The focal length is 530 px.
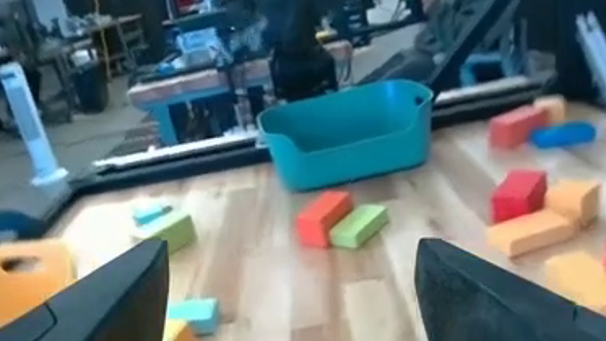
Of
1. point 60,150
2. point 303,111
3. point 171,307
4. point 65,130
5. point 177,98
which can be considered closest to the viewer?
point 171,307

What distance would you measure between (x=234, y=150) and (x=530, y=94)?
42.5 centimetres

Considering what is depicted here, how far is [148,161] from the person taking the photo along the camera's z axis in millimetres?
831

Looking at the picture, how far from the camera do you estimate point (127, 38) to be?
4.699 meters

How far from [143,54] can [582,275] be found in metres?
4.808

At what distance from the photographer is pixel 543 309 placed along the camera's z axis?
0.078m

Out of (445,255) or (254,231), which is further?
(254,231)

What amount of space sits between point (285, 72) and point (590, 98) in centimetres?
40.8

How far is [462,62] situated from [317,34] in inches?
7.78

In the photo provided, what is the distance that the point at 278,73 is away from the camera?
735mm

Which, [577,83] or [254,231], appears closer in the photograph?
[254,231]

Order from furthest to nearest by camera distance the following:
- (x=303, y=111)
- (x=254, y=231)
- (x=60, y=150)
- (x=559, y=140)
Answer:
(x=60, y=150)
(x=303, y=111)
(x=559, y=140)
(x=254, y=231)

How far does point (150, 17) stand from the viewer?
183.80 inches

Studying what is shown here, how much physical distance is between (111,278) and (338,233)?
1.381 feet

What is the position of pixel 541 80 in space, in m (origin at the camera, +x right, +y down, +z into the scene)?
(0.338, -0.129, 0.787)

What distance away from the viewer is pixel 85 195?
772 mm

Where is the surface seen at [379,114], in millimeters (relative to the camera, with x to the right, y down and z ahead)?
(100, -75, 719)

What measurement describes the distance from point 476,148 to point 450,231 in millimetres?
207

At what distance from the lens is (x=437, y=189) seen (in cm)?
57.4

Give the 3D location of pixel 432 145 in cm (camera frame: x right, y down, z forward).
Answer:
(16.6, -3.3, 70.3)

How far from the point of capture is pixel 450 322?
3.75 inches

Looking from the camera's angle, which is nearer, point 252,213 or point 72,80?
point 252,213

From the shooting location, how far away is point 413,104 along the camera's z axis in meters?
0.671
